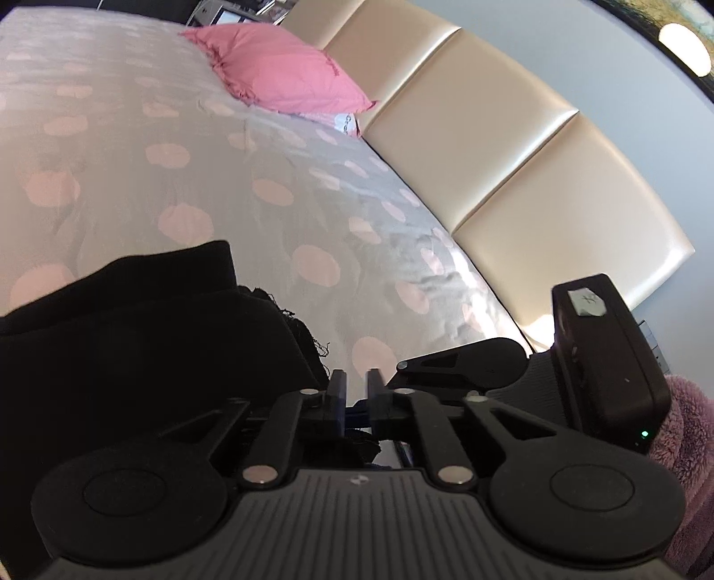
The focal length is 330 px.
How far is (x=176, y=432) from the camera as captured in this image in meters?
0.074

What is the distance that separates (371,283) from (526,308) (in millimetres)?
503

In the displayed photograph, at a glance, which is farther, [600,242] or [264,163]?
[600,242]

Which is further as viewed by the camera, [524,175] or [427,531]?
[524,175]

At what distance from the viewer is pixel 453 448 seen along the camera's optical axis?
6.8 cm

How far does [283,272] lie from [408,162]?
2.285 feet

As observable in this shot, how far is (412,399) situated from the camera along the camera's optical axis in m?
0.100

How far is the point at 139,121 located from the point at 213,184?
18.4cm

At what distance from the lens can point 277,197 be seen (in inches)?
18.38

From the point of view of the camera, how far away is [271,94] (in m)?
0.682

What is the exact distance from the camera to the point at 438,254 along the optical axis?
0.733 m

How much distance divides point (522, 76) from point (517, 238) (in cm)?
44.9

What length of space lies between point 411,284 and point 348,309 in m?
0.178

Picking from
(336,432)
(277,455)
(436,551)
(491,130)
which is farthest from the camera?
(491,130)

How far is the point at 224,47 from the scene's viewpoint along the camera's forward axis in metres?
0.744

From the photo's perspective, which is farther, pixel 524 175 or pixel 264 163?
pixel 524 175

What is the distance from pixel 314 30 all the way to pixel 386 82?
0.528 metres

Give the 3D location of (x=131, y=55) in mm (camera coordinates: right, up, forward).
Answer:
(-539, 571, 481)

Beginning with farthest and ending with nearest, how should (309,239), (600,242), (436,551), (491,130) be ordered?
(491,130) > (600,242) > (309,239) > (436,551)

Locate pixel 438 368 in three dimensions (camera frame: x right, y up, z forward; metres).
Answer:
(0.050, -0.045, 0.203)

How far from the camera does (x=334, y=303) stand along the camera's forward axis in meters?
0.401

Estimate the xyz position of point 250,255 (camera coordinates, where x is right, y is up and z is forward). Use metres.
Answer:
(-0.122, 0.046, 0.358)

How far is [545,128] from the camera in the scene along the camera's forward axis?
656mm
